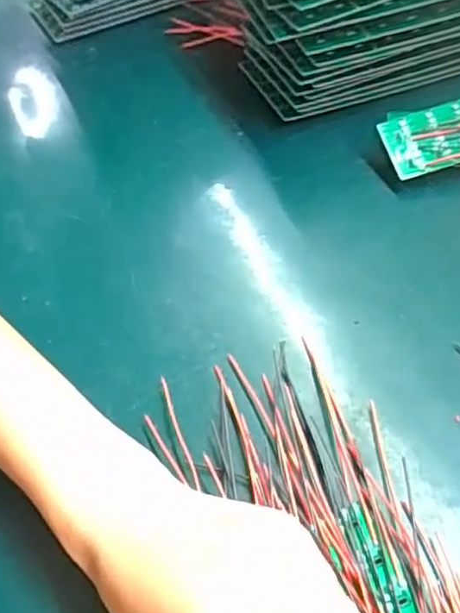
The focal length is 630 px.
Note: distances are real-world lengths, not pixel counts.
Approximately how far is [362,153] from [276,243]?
0.113m

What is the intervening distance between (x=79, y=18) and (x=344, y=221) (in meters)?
0.364

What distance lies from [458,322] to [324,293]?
0.266 feet

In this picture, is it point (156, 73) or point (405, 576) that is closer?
point (405, 576)

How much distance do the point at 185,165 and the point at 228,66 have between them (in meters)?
0.132

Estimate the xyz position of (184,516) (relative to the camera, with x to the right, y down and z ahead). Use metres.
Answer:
(-0.017, 0.079, 0.229)

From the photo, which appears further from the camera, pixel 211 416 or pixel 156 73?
pixel 156 73

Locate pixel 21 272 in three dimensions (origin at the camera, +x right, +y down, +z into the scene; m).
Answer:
(-0.137, -0.021, 0.427)

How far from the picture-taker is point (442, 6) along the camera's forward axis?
476 millimetres

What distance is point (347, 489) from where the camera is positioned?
300mm

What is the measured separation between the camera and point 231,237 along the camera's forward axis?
0.431 m

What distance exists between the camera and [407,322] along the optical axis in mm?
371

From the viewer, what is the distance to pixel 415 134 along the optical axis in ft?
1.493

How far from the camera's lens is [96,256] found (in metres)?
0.434

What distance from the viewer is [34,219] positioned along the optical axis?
459 mm

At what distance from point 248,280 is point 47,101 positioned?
0.892 feet

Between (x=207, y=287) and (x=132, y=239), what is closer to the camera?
(x=207, y=287)

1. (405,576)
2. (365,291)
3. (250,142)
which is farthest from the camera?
(250,142)

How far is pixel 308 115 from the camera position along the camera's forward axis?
0.513 m

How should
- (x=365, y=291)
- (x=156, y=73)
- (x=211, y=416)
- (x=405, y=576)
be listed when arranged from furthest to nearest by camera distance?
(x=156, y=73) → (x=365, y=291) → (x=211, y=416) → (x=405, y=576)

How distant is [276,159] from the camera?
19.16 inches

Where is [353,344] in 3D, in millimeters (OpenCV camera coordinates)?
(72, 22, 363)

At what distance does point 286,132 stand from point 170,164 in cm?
9.4
